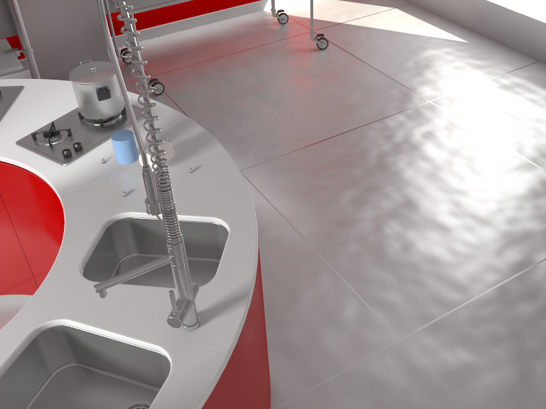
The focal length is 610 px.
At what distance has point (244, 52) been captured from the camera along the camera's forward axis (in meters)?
4.98

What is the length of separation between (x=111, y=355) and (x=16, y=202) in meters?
1.04

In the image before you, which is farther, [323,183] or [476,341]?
[323,183]

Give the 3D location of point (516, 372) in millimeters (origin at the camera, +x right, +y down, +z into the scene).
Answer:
(995, 685, 2484)

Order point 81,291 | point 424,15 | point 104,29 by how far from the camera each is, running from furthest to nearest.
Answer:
point 424,15
point 81,291
point 104,29

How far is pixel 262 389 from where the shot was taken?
2.03 m

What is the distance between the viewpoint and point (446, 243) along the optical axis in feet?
10.2

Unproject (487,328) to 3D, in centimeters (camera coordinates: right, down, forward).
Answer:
(94, 54, 266)

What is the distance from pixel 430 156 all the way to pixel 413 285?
43.5 inches

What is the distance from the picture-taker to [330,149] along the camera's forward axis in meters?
3.81

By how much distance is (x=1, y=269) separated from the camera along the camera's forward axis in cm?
273

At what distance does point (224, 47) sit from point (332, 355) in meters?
3.22

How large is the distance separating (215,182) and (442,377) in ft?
4.07

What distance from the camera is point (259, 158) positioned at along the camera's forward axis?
3.77 meters

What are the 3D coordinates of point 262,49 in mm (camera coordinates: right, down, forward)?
(-91, -1289, 5016)

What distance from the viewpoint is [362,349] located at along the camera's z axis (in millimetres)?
2611

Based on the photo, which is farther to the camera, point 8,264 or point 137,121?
point 8,264

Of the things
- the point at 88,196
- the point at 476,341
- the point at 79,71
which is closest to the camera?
the point at 88,196

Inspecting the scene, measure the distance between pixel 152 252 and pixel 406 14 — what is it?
4192mm

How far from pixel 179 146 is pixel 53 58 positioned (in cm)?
278

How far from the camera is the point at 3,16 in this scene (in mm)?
4331

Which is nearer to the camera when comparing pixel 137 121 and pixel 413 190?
pixel 137 121

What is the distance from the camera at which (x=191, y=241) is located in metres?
2.04
